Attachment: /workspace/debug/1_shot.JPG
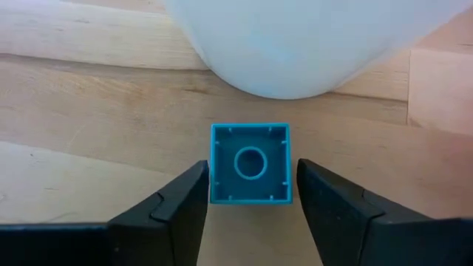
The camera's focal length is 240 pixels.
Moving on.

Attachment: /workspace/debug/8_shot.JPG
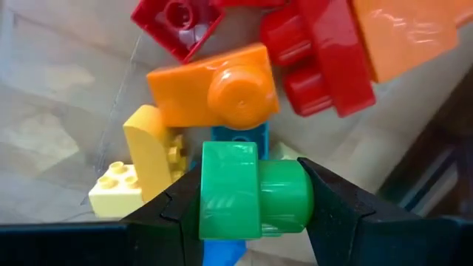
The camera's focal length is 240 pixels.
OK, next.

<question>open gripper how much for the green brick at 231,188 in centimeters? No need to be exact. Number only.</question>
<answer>4</answer>
